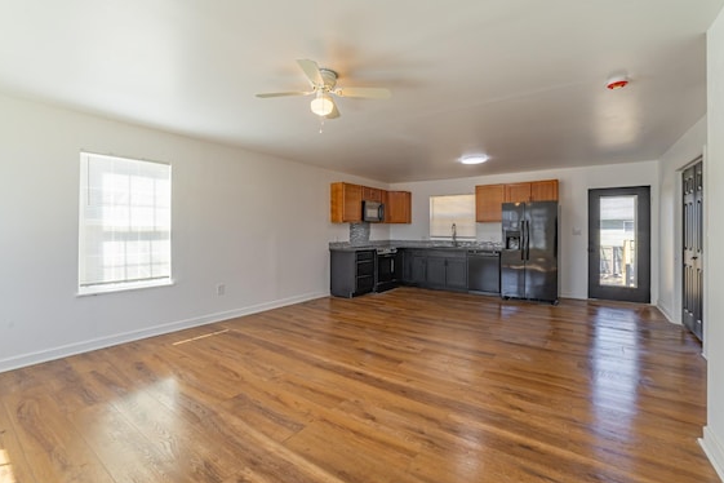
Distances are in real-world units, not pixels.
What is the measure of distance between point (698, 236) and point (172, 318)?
6111mm

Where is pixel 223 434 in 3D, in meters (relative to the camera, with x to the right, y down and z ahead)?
(-0.83, 1.16, 2.04)

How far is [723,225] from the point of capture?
1696 mm

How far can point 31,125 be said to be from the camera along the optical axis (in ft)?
10.0

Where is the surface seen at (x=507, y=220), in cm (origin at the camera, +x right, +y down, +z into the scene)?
(259, -38, 585)

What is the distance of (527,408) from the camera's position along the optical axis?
228 centimetres

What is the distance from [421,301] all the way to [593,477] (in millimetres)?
4148

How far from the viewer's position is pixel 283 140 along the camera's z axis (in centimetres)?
428

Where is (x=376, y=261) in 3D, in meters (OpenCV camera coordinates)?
(0.29, 0.39, 6.63)

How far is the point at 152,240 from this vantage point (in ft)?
13.0

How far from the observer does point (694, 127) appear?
3.55 meters

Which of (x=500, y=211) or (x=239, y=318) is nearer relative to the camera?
(x=239, y=318)

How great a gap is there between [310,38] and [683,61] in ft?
8.20

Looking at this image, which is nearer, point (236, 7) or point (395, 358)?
point (236, 7)

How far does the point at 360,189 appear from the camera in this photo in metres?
6.71

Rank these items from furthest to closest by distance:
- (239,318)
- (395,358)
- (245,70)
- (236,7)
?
(239,318)
(395,358)
(245,70)
(236,7)

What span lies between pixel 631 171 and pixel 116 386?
7.37 m

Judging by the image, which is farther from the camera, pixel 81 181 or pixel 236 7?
pixel 81 181

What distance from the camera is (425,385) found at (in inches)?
104

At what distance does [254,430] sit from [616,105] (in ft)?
12.9

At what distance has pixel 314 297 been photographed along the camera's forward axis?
6.01 metres

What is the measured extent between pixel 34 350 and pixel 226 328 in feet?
5.66

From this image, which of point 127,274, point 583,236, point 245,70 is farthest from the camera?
point 583,236
